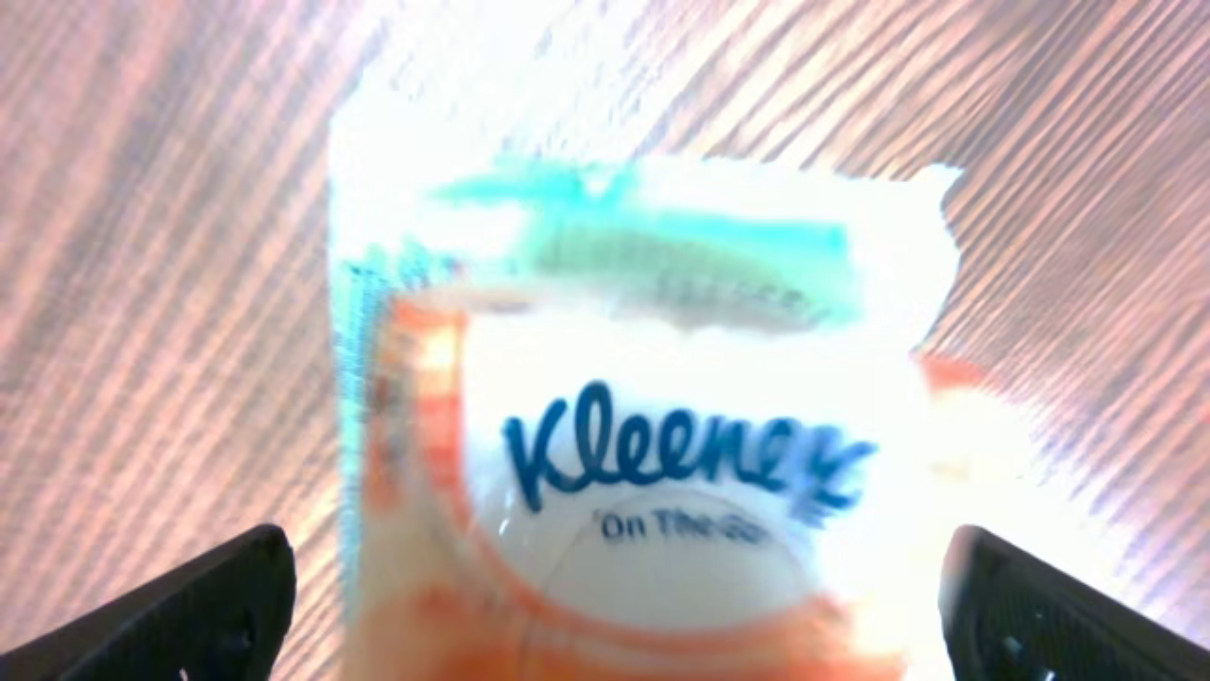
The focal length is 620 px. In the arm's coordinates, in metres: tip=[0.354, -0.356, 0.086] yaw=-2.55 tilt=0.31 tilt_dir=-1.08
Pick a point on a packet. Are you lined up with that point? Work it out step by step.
Packet: at (708, 447)
Where the gripper would land: (594, 410)
Offset right in the picture ≈ 0.034 m
Offset up in the picture ≈ -0.012 m
Picture right, in the arm's axes = (cos(yaw), sin(yaw)) = (cos(-2.55), sin(-2.55)) = (-0.830, -0.558)
Picture up, in the arm's axes = (-sin(yaw), cos(yaw)) = (0.558, -0.830)
Move = offset right * picture right + offset up * picture up = 0.034 * (-0.830, -0.558) + (-0.012) * (0.558, -0.830) = (-0.035, -0.009) m
Goal = tip + move = (0.354, -0.356) + (-0.035, -0.009) = (0.319, -0.365) m
Length of the move = sqrt((-0.035)^2 + (-0.009)^2) = 0.036 m
Lined up (within 0.02 m)? 0.036 >= 0.02, so no
